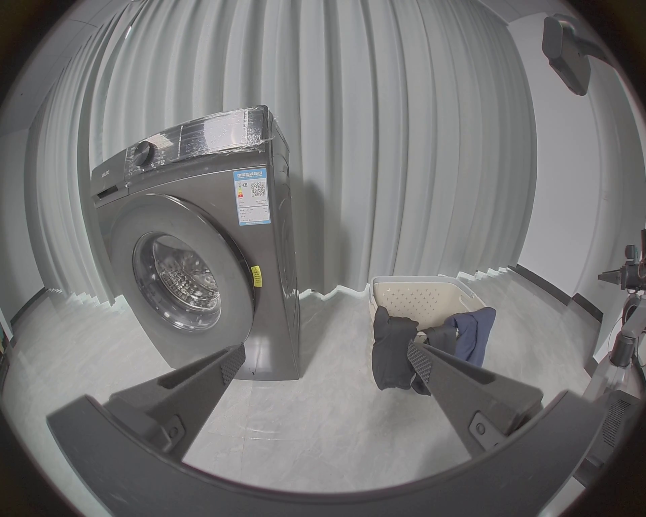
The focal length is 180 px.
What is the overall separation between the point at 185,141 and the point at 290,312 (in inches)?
19.62

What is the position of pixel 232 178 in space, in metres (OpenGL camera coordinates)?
(-0.171, 0.153, -0.298)

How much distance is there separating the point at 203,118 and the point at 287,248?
0.387 metres

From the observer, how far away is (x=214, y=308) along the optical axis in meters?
0.410

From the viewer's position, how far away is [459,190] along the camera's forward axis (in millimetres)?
959

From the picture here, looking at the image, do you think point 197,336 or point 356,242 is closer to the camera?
point 197,336

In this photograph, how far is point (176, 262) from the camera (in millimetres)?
410

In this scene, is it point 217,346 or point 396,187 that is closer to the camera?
point 217,346

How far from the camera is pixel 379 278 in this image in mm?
631

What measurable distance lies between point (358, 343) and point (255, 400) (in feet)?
1.613

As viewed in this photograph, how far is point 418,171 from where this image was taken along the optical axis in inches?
34.03

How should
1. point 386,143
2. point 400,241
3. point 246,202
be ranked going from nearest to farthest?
point 246,202
point 386,143
point 400,241

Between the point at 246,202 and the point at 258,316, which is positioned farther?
the point at 258,316

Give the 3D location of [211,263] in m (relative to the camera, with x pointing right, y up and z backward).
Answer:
(-0.231, -0.012, -0.329)

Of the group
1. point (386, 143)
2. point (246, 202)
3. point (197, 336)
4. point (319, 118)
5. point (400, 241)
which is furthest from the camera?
point (400, 241)

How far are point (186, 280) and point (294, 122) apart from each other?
0.828 metres

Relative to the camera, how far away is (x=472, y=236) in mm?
1095

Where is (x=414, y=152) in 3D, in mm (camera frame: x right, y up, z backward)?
(527, 604, -834)

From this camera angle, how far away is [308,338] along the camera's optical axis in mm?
789

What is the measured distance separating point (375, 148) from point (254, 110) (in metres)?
0.728

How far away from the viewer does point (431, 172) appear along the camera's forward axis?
0.852 metres

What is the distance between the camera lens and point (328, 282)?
1.053 metres

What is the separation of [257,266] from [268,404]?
510 mm
